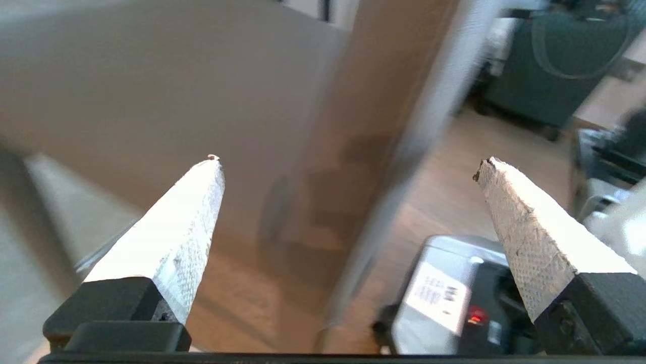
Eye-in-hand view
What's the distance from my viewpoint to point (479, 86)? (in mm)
1427 mm.

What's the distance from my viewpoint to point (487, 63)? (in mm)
1359 mm.

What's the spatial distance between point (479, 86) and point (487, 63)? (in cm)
10.3 cm.

